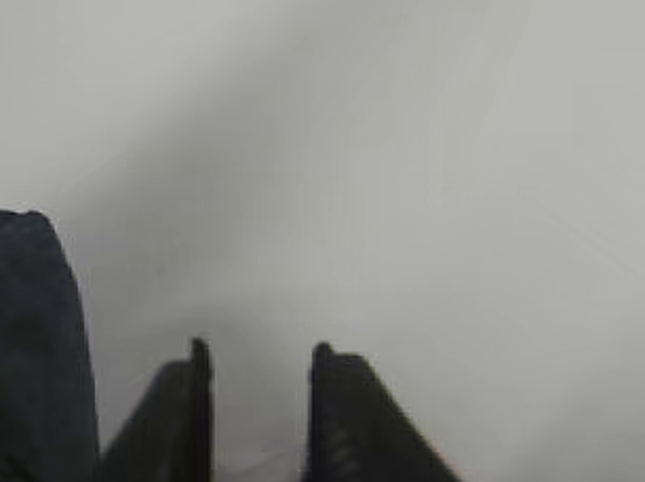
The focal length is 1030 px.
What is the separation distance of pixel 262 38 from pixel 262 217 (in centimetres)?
7.9

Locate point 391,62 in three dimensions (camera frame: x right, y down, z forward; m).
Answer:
(0.022, -0.059, 0.339)

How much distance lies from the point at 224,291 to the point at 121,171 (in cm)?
6.4

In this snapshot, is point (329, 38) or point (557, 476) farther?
point (329, 38)

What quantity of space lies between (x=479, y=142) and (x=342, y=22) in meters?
0.074

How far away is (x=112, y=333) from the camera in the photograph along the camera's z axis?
299 millimetres

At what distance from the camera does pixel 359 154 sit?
0.319m

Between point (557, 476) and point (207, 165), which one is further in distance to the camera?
point (207, 165)

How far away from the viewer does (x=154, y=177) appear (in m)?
0.331

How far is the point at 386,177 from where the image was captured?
311 millimetres

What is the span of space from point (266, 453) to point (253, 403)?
0.015 metres

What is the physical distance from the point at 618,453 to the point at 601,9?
0.151m

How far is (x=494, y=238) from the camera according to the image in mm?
291

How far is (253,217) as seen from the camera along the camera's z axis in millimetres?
313

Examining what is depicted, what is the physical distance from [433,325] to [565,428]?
0.143 feet

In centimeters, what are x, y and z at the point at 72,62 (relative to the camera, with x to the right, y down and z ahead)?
(-9.1, -6.6, 37.3)

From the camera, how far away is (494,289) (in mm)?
282

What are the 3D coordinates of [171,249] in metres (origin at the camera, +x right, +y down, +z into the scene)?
(-0.046, 0.003, 0.313)

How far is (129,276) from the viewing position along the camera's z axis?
31.0cm

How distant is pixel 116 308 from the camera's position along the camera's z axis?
11.97 inches
